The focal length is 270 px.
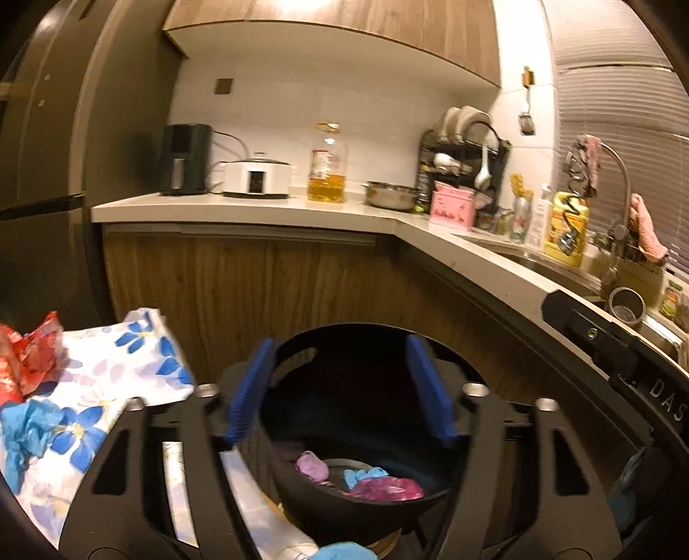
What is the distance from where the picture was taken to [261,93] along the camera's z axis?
39.49 inches

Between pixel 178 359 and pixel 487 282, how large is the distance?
0.473 metres

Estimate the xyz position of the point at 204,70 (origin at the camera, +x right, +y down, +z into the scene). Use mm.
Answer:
(-685, -1023, 875)

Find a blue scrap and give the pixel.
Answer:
(366, 474)

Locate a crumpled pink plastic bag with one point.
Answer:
[387,488]

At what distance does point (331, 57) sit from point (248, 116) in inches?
19.79

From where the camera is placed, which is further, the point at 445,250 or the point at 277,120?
the point at 277,120

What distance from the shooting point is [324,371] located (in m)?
0.312

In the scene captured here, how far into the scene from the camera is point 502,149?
0.906 meters

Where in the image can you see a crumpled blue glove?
(29, 430)

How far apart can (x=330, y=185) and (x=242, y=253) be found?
48.6cm

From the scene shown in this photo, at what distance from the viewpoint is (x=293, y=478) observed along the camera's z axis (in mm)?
129

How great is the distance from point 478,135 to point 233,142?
1.116 metres

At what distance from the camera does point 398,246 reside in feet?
2.549

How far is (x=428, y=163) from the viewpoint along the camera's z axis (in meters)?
1.215

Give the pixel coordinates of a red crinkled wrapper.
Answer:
[31,358]

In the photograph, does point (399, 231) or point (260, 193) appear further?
point (260, 193)

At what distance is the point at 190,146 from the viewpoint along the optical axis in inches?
32.99

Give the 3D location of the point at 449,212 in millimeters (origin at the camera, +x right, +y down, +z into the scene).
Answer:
(359, -207, 805)

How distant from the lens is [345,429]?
357 millimetres

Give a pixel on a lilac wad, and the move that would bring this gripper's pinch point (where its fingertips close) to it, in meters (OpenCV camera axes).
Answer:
(313,465), offset (-0.044, 0.266, 0.202)

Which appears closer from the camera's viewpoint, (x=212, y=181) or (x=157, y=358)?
(x=157, y=358)

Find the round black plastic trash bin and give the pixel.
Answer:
(362, 496)
